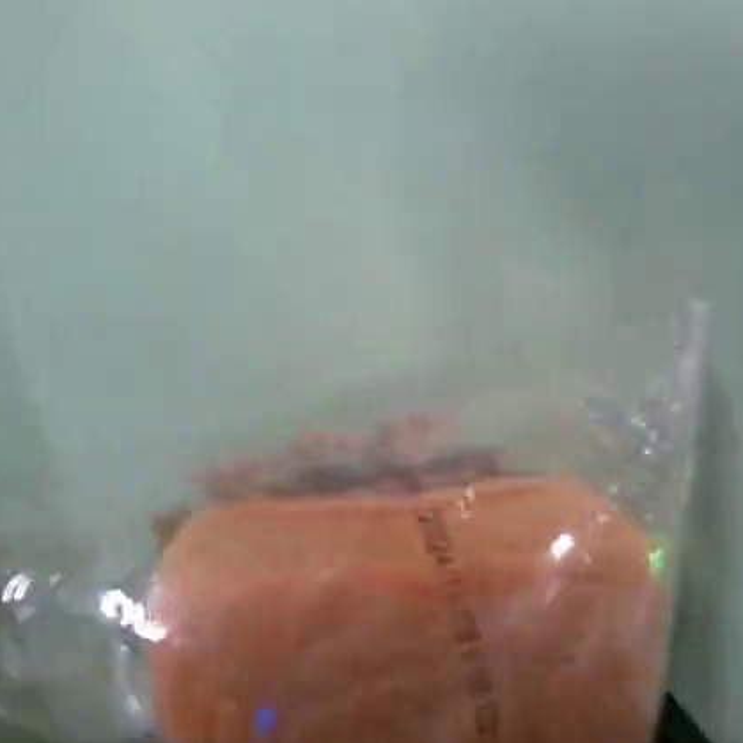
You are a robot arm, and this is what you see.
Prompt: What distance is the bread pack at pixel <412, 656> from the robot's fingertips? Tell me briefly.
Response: Around 2.3 inches, I'd say.

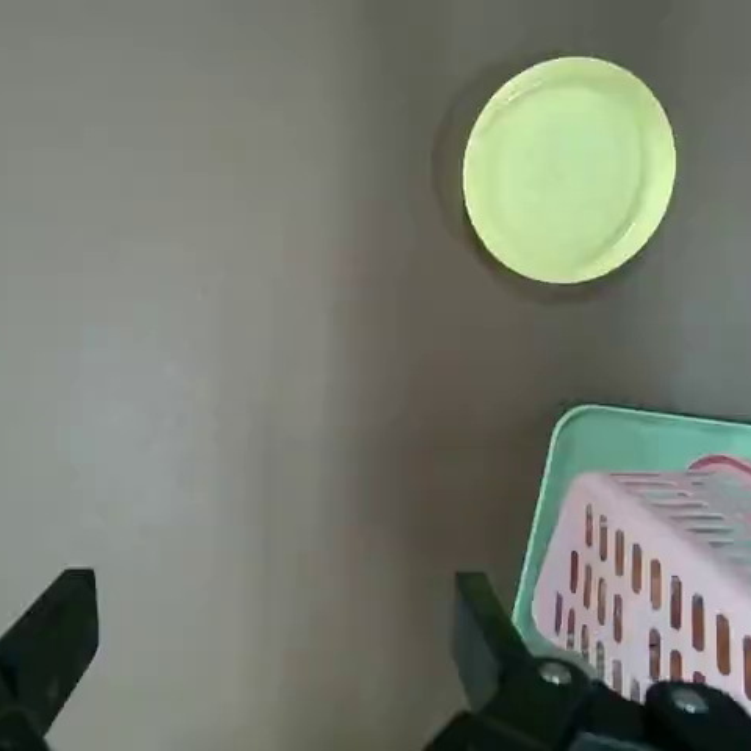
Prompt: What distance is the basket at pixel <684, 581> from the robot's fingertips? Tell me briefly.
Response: Around 10.1 inches, I'd say.

